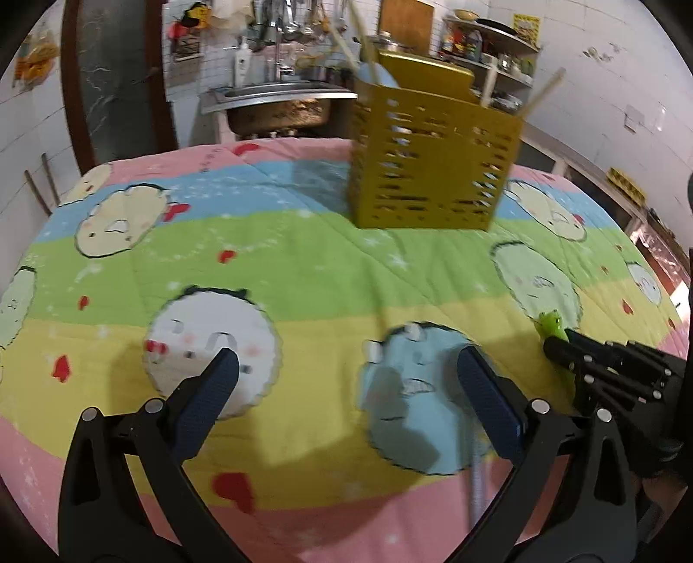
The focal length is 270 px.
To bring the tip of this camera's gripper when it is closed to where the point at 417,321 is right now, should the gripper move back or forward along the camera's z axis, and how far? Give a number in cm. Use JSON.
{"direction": "forward", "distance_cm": 4.6}

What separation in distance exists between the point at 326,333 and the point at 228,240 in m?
0.120

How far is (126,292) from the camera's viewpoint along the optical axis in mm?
163

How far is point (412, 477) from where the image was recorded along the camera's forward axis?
107mm

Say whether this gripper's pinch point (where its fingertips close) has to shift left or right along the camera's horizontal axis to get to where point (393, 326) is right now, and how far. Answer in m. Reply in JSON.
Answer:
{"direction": "right", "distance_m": 0.031}

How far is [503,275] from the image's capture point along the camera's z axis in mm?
213

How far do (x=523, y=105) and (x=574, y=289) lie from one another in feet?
6.747

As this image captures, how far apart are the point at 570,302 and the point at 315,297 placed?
24.9 cm

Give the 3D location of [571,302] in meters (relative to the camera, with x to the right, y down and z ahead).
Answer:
(0.227, 0.027, 0.198)

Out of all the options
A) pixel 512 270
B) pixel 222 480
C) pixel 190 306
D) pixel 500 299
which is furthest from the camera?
pixel 512 270

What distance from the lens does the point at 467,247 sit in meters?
0.234

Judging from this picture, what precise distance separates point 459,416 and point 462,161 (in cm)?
20.1

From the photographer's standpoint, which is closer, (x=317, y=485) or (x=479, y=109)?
(x=317, y=485)

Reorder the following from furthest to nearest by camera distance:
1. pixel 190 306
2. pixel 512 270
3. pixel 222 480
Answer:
1. pixel 512 270
2. pixel 190 306
3. pixel 222 480

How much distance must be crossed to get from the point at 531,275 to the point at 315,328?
209 millimetres

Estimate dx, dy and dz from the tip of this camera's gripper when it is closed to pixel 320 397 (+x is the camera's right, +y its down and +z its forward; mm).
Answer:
(-14, 32, 6)

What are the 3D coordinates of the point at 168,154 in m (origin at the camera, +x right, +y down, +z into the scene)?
(-0.293, -0.200, 0.337)

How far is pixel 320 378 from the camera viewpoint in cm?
14.5

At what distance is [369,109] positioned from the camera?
17.2 centimetres

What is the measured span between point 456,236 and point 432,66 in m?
0.180

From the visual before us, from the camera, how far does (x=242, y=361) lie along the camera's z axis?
146 mm

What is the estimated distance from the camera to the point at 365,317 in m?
0.176

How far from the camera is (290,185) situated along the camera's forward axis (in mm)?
276

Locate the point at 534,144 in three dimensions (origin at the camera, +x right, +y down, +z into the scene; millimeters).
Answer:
(1023, -712, 1059)

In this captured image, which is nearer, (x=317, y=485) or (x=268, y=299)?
(x=317, y=485)

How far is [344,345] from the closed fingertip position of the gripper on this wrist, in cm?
3.2
